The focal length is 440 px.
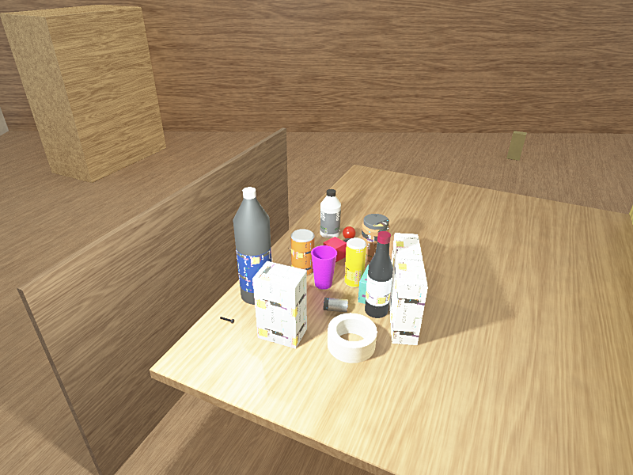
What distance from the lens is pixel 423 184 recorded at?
5.916ft

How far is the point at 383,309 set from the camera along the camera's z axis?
43.61 inches

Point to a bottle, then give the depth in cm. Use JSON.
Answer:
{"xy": [330, 215], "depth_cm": 139.6}

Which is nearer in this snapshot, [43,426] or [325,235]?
[325,235]

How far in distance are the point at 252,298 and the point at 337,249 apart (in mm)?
304

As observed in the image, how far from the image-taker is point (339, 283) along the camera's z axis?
1.242 m

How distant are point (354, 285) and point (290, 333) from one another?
278 mm

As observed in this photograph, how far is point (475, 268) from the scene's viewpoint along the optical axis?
130.6 cm

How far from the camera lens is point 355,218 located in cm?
155.7

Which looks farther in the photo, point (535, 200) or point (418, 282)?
point (535, 200)

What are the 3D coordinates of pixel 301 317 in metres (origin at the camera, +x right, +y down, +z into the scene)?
(-0.036, 0.185, 1.019)

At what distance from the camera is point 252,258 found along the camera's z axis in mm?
1081

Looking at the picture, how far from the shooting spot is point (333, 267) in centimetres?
118.7

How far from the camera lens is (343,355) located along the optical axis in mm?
988

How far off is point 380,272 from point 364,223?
270 mm

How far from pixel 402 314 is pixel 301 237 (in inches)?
14.25

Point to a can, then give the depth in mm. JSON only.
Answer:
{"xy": [302, 249], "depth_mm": 1215}

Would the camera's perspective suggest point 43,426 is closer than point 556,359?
No

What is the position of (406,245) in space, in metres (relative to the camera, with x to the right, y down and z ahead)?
(0.221, 0.018, 1.087)
